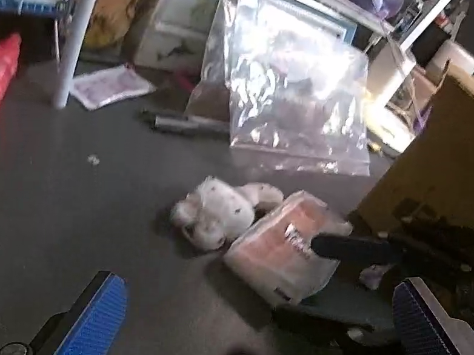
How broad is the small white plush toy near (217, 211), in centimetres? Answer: 4.4 centimetres
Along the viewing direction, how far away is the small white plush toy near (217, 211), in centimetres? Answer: 24.0 centimetres
